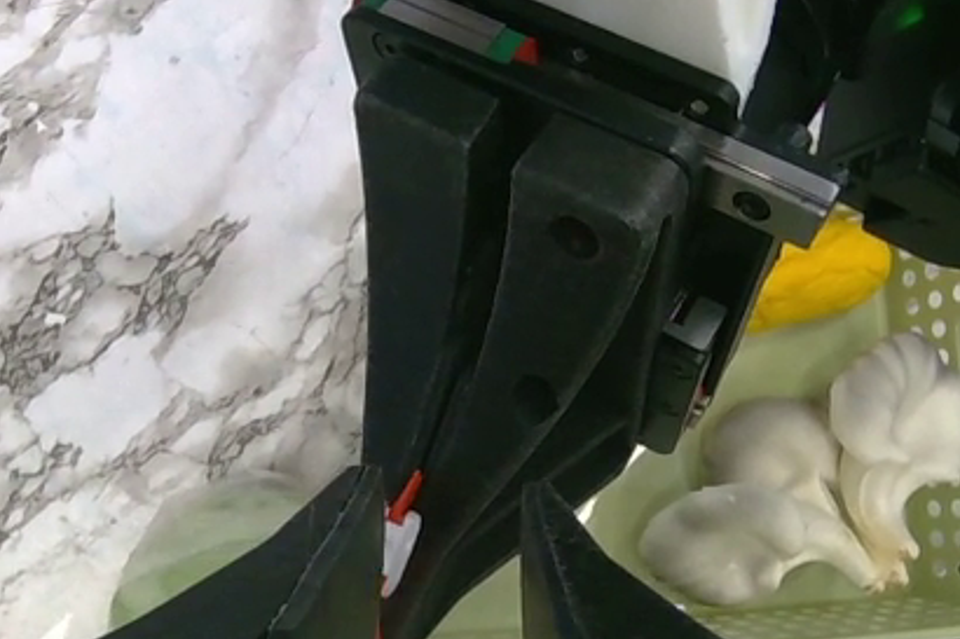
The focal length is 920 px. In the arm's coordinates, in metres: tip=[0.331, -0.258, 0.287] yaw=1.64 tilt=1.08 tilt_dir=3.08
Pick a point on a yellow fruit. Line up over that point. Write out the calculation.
Yellow fruit: at (813, 284)
Going straight down, the gripper lands at: (425, 512)
Error right in the picture ~ 0.216 m
Error up in the picture ~ 0.120 m
Picture right, in the arm's axes = (cos(yaw), sin(yaw)) = (cos(1.64), sin(1.64)) = (-0.069, 0.998)
Picture up, in the arm's axes = (-sin(yaw), cos(yaw)) = (-0.998, -0.069)
Move = error right * picture right + error up * picture up = 0.216 * (-0.069, 0.998) + 0.120 * (-0.998, -0.069) = (-0.135, 0.207) m
New position = tip + move = (0.331, -0.258) + (-0.135, 0.207) = (0.196, -0.051) m
Length of the move = sqrt((-0.135)**2 + 0.207**2) = 0.247 m
Already lined up (within 0.02 m)? 0.247 >= 0.02, so no
